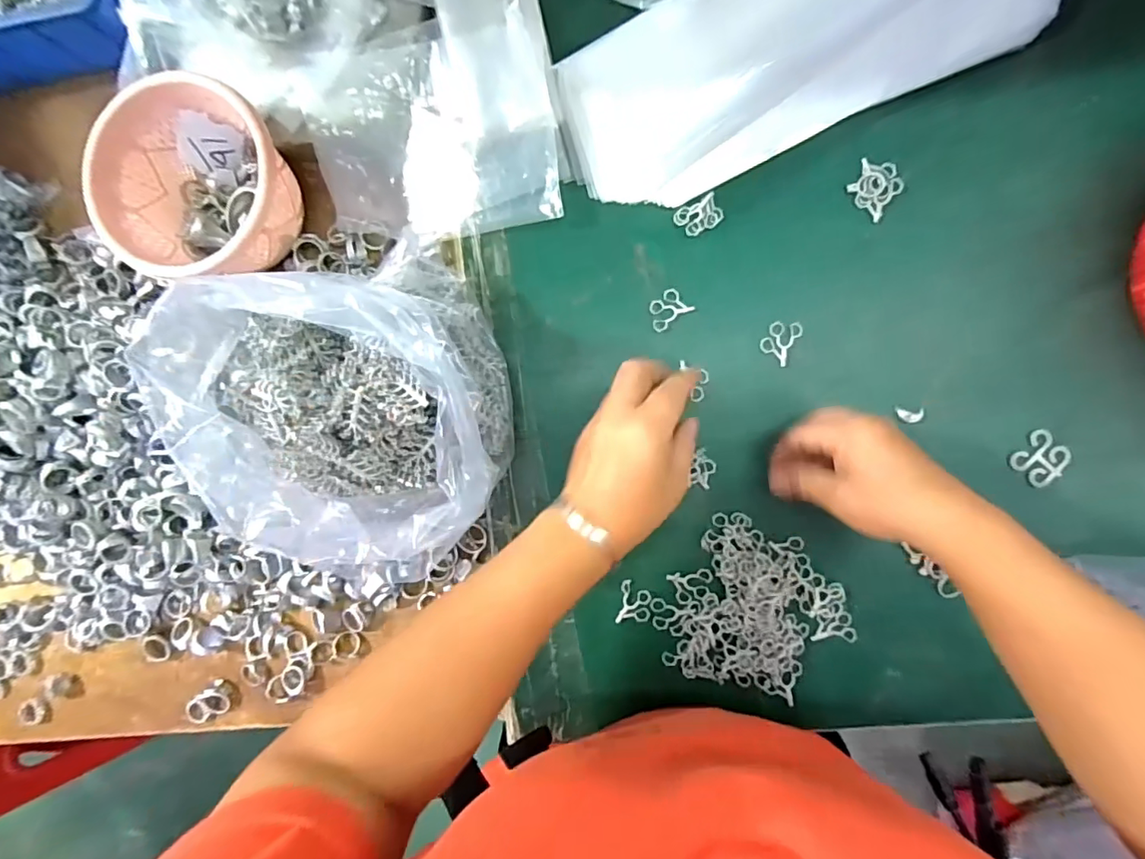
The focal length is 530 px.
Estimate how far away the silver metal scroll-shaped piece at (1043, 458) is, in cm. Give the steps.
Endpoints: (1063, 444), (1028, 484)
True size: about 4.1 cm
Size in pixels = sqrt((1063 - 1028)^2 + (484 - 444)^2) = 53 px
Distance = focal length * true size / size in pixels = 530 * 4.1 / 53 = 41.0 cm
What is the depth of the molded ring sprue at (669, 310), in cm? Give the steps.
Endpoints: (655, 332), (693, 305)
True size: about 3.7 cm
Size in pixels = sqrt((693 - 655)^2 + (332 - 305)^2) = 47 px
Distance = focal length * true size / size in pixels = 530 * 3.7 / 47 = 41.7 cm
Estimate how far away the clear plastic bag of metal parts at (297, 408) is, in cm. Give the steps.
Endpoints: (143, 401), (511, 401)
True size: about 26.1 cm
Size in pixels = 511 - 143 = 368 px
Distance = focal length * true size / size in pixels = 530 * 26.1 / 368 = 37.6 cm
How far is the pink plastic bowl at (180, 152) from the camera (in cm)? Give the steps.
Endpoints: (81, 185), (299, 185)
True size: about 17.5 cm
Size in pixels = 299 - 81 = 218 px
Distance = focal length * true size / size in pixels = 530 * 17.5 / 218 = 42.5 cm
